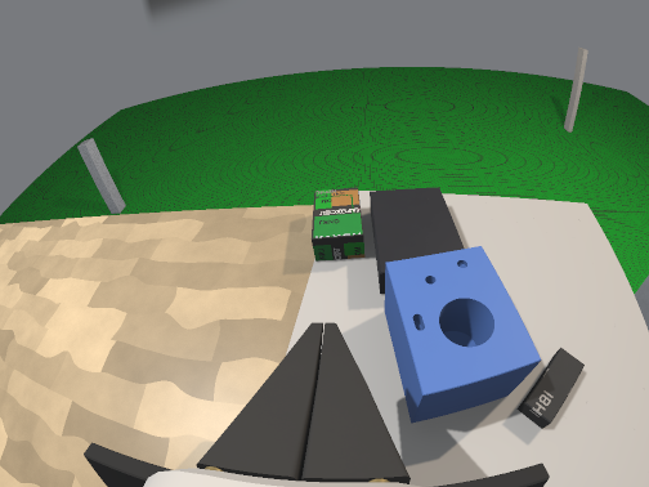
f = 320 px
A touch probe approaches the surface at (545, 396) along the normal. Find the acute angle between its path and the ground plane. approx. 90°
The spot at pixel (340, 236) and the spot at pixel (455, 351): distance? approx. 148 mm
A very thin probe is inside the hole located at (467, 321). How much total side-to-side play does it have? approx. 34 mm
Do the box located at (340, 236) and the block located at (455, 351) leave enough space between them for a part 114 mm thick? nope
